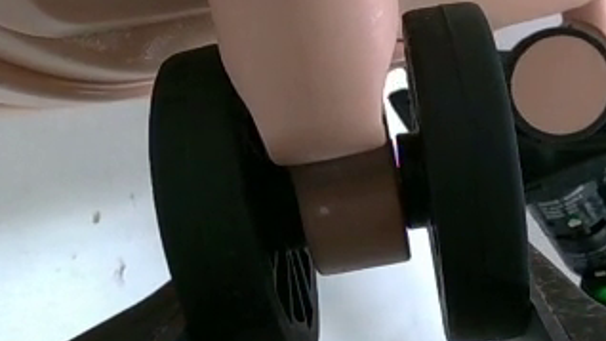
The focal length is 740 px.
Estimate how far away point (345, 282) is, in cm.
53.7
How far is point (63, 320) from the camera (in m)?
0.100
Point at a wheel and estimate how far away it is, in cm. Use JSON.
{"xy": [241, 265], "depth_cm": 10.5}
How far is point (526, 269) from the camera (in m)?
0.110
